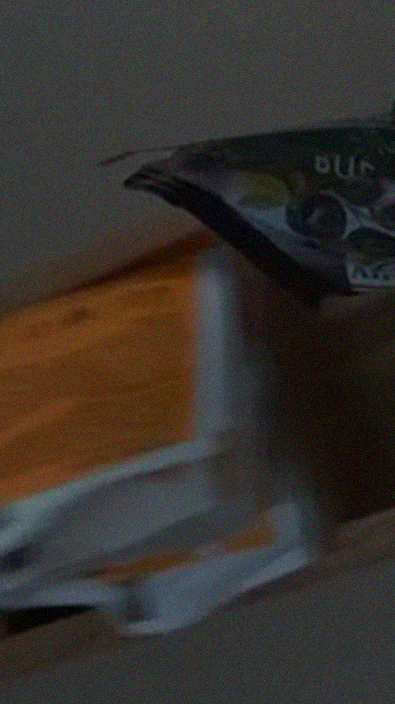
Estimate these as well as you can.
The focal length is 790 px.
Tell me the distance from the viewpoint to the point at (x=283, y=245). From the look of it, the point at (x=283, y=245) is 5.3 in from the camera.
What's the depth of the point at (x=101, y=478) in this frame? The z-distance from the camera to the point at (x=101, y=478) is 4.5 in.
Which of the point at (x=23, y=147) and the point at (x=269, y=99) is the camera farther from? Measured from the camera, the farther of the point at (x=23, y=147) and the point at (x=269, y=99) is the point at (x=23, y=147).
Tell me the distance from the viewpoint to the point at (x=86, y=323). Looking through the camera, the point at (x=86, y=323) is about 6.3 in away.
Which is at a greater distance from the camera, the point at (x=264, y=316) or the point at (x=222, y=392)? Between the point at (x=222, y=392) and the point at (x=264, y=316), the one that lies farther from the camera is the point at (x=264, y=316).
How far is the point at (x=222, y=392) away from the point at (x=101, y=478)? A straight line from the point at (x=222, y=392) to the point at (x=101, y=478) would be 1.0 in long.
